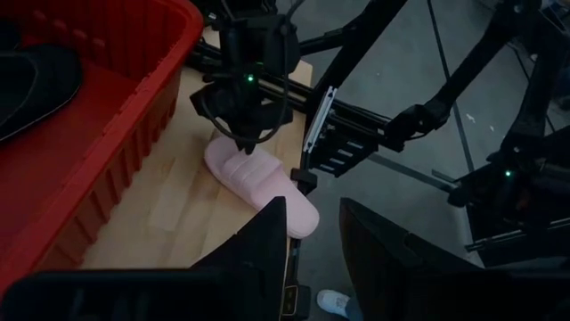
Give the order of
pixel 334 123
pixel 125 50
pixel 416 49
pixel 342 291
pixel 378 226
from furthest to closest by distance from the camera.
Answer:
pixel 416 49 > pixel 342 291 > pixel 334 123 > pixel 125 50 > pixel 378 226

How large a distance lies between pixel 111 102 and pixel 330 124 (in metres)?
0.474

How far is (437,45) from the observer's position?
3260 mm

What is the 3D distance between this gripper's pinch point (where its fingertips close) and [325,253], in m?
1.516

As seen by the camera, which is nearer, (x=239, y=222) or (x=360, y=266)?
(x=360, y=266)

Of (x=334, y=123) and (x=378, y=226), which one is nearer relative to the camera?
(x=378, y=226)

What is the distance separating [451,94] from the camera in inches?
25.47

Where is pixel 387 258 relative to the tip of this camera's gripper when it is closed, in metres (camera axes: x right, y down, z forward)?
(0.013, 0.003, -0.043)

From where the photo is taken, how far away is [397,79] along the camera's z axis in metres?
2.559

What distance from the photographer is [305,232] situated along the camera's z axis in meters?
0.548

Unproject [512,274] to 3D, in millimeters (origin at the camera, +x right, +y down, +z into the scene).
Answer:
(28, 14, 35)

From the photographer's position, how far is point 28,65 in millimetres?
420

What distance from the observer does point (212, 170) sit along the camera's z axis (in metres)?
0.541

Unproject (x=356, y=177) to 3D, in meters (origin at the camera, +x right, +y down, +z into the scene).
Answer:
(0.456, 0.094, 1.893)

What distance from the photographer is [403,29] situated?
308.1cm

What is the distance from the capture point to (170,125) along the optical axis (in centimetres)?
55.1

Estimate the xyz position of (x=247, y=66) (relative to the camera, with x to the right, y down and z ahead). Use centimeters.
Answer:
(-5.9, -14.3, 42.4)

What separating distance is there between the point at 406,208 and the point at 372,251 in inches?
80.50

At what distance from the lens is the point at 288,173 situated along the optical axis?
1.993 ft

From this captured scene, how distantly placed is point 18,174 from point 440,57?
3640mm

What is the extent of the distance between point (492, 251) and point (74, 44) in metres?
2.309

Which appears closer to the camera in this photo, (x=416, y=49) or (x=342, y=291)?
(x=342, y=291)

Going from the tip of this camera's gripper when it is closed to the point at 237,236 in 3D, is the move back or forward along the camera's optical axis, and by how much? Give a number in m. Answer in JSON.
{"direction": "back", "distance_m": 0.036}

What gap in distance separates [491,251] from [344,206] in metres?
2.261

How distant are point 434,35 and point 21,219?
397.2 centimetres

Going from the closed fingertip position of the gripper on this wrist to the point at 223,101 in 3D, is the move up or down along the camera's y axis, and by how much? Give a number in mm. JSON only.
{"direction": "up", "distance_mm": 111}

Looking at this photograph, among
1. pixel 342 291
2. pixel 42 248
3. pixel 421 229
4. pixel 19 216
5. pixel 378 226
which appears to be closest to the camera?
pixel 378 226
